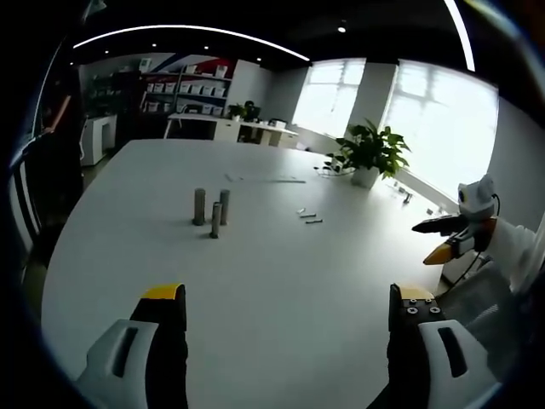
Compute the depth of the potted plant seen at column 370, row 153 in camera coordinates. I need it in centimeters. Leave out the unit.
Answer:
79.9
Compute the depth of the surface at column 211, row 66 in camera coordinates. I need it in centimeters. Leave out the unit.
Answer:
370.7
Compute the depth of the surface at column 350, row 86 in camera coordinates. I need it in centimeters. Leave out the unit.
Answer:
273.4
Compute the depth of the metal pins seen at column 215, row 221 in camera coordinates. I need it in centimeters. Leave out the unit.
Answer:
27.5
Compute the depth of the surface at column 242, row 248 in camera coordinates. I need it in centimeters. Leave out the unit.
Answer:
28.8
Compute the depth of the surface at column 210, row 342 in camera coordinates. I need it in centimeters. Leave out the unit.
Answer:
14.1
